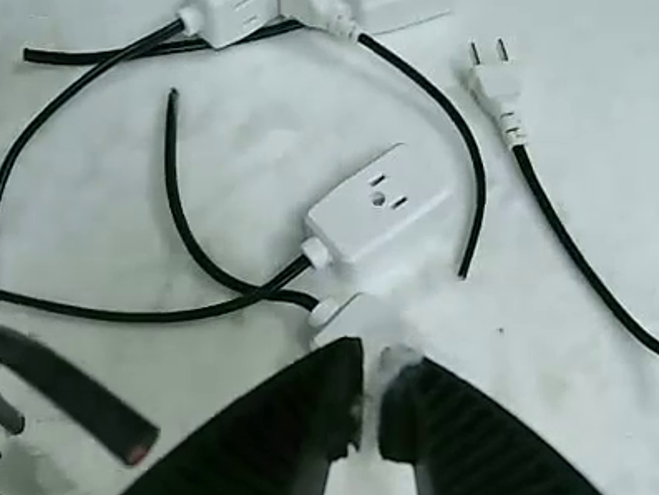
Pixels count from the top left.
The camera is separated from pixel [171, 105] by 30.7 centimeters.
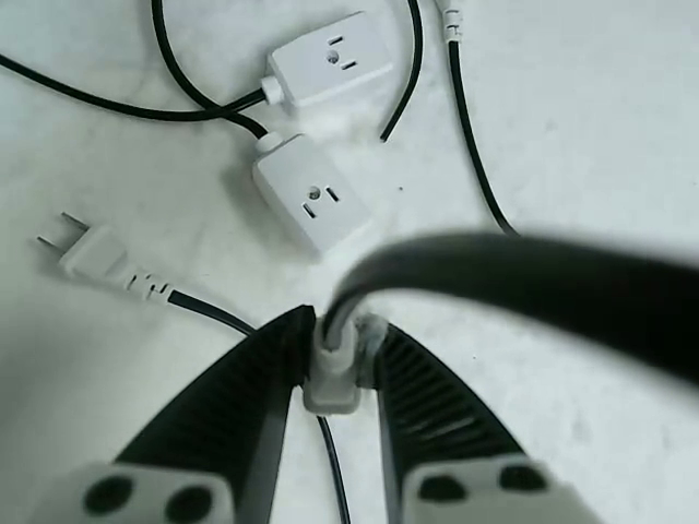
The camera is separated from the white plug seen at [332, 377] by 12.2 centimeters.
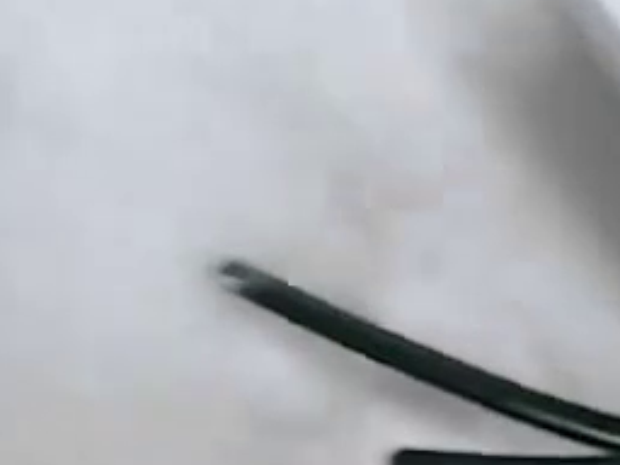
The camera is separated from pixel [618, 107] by 12.6 centimeters.
